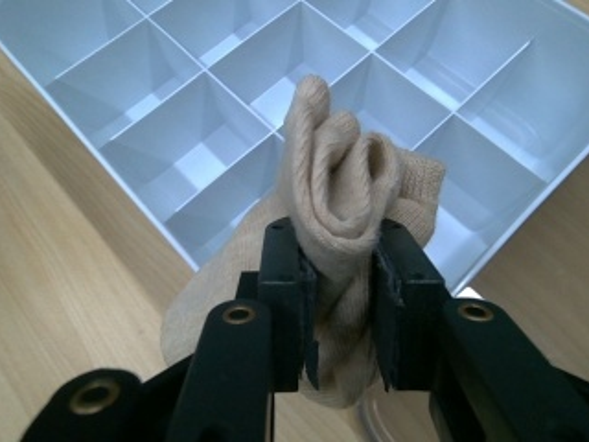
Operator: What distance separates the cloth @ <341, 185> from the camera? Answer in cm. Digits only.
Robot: 8.8
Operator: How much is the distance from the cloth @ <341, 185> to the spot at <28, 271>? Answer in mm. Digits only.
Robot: 258
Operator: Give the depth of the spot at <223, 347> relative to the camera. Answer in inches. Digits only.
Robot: 2.3
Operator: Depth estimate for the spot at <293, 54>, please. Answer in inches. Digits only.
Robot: 11.5
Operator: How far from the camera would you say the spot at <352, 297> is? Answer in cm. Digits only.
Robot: 9.0
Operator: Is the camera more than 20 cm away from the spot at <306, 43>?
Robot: yep
